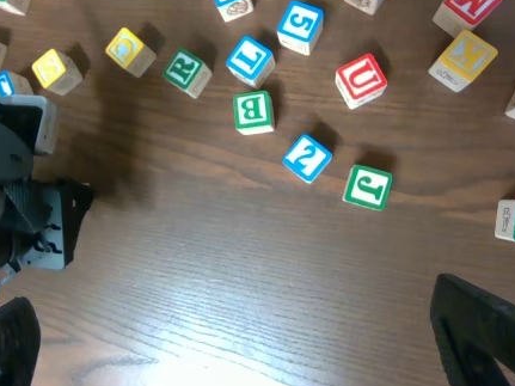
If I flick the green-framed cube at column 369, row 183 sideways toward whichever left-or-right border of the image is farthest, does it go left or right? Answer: left
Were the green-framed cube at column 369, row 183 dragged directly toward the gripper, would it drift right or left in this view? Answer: left
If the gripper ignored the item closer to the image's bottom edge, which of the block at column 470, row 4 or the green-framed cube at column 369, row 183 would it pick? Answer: the block
